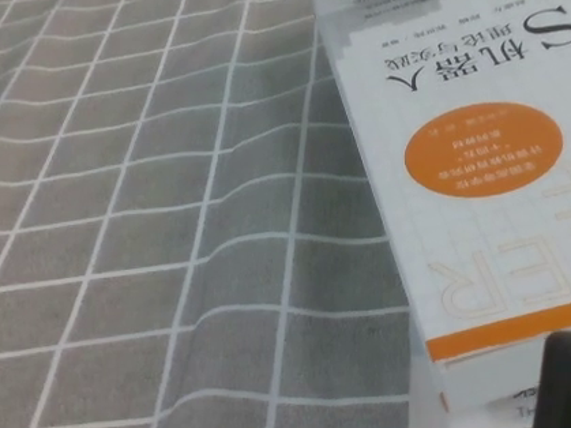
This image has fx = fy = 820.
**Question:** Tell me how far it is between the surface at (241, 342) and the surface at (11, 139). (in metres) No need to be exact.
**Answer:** 0.24 m

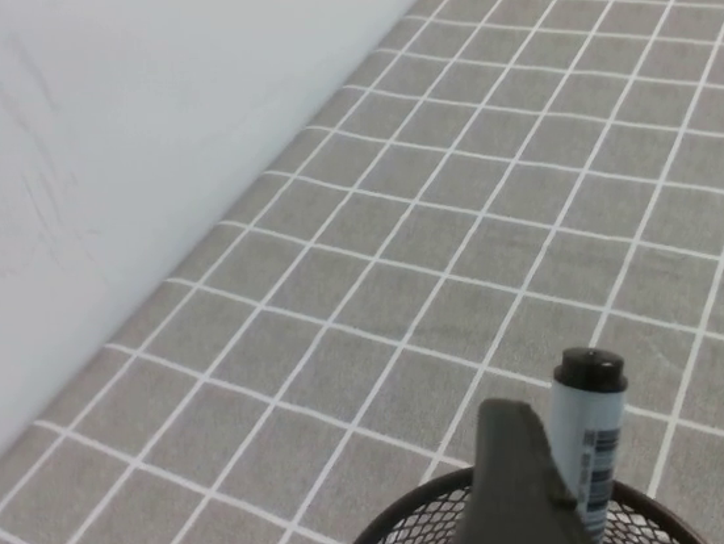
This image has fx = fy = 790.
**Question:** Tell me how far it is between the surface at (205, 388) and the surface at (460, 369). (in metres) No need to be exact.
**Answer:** 0.11 m

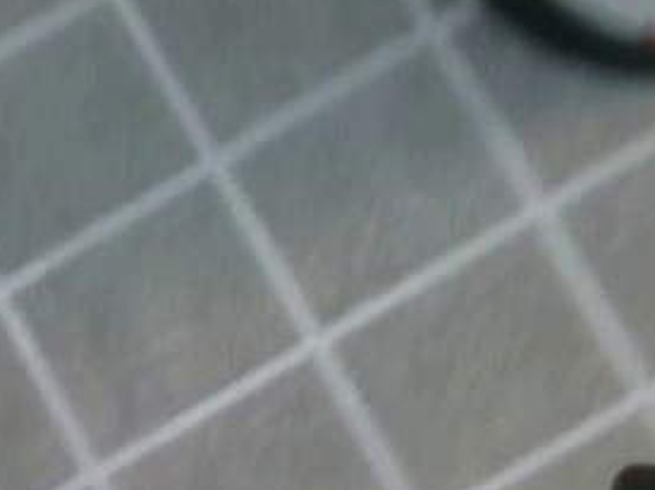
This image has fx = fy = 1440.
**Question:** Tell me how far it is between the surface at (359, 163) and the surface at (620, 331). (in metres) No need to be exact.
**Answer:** 0.06 m

